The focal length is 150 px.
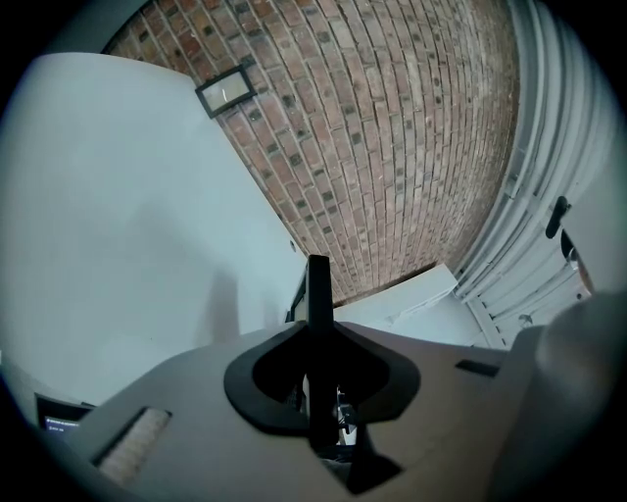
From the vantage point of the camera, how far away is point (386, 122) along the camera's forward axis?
0.415m

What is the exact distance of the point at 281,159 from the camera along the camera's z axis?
46.7 cm

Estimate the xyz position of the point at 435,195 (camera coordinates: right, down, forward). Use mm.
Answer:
(704, -315, 702)

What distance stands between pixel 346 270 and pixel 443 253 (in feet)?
3.679

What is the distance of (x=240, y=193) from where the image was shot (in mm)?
361

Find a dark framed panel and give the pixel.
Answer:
(226, 89)

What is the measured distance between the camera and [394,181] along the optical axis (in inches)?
23.95

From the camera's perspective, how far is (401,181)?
612 mm

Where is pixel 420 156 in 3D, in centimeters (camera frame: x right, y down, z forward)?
(48.0, -42.4, 52.5)

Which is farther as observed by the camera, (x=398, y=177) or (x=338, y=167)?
(x=398, y=177)

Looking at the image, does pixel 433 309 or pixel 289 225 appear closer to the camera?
pixel 289 225

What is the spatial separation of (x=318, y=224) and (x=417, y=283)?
3.962ft

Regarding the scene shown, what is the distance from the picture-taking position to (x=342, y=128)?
42.4 centimetres

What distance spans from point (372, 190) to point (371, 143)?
210 mm

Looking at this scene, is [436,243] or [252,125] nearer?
[252,125]

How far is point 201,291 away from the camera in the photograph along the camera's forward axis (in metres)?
0.162

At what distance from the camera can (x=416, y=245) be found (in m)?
1.030

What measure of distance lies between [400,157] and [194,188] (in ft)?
2.350
